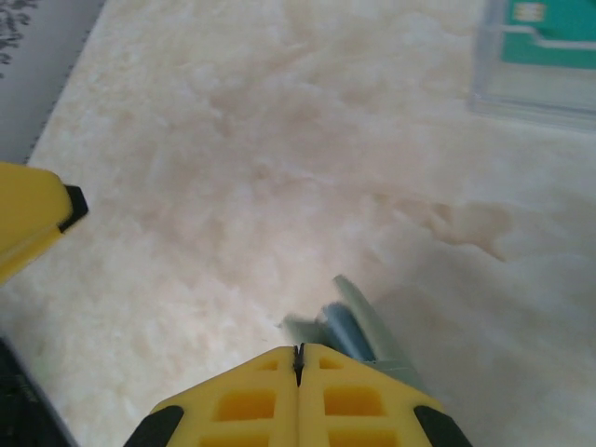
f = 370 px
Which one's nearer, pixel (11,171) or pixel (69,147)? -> pixel (11,171)
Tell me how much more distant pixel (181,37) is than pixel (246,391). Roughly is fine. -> 296mm
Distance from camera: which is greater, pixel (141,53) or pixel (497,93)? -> pixel (141,53)
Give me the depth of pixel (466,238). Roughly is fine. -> 192mm
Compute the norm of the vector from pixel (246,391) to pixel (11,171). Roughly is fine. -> 92mm
